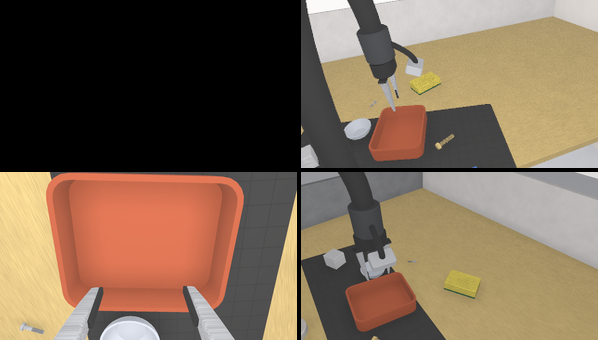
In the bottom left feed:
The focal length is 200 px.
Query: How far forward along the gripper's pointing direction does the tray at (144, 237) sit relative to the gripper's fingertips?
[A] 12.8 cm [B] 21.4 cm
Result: A
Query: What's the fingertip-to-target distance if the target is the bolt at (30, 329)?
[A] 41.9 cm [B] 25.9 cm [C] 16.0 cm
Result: B
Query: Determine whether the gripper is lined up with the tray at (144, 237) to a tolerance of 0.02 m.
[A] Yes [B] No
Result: A
